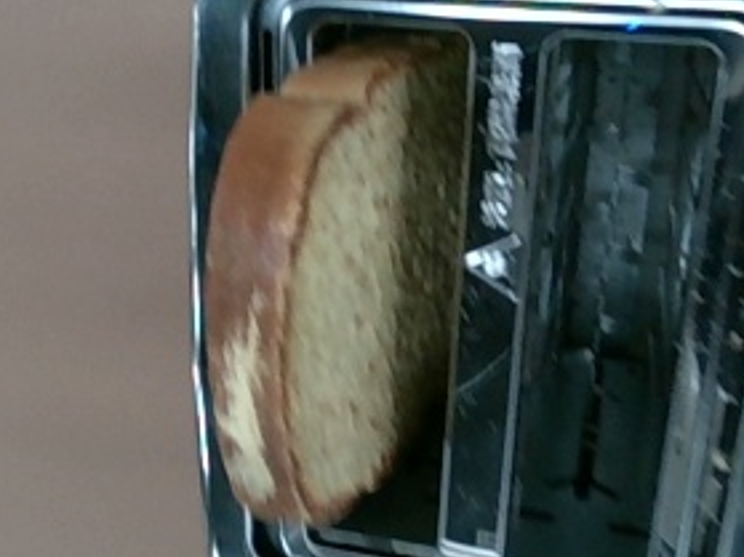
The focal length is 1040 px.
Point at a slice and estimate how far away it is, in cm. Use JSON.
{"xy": [337, 211], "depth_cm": 21.5}
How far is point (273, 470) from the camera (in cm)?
21.7
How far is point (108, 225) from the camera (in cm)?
48.0
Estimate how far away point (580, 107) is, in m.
0.246
